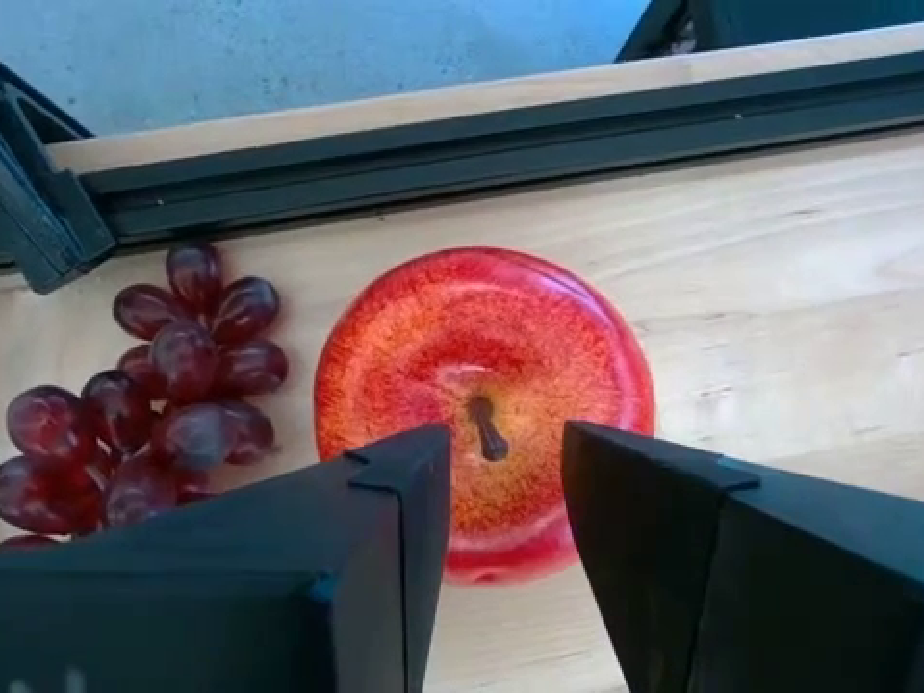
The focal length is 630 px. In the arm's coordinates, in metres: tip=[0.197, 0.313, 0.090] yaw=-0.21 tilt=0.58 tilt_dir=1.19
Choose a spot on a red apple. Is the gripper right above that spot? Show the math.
Red apple: pixel (482, 345)
Going straight down, the gripper lands at: (486, 464)
Gap right in the picture ≈ -0.001 m
Gap up in the picture ≈ 0.023 m
Picture right, in the arm's axes = (cos(yaw), sin(yaw)) = (cos(-0.21), sin(-0.21)) = (0.978, -0.208)
Picture up, in the arm's axes = (-sin(yaw), cos(yaw)) = (0.208, 0.978)
Move = gap right × picture right + gap up × picture up = -0.001 × (0.978, -0.208) + 0.023 × (0.208, 0.978) = (0.004, 0.023) m
New position = tip + move = (0.197, 0.313) + (0.004, 0.023) = (0.201, 0.336) m
Length of the move = √(0.004² + 0.023²) = 0.023 m
Lined up (within 0.02 m)? 0.023 ≥ 0.02, so no
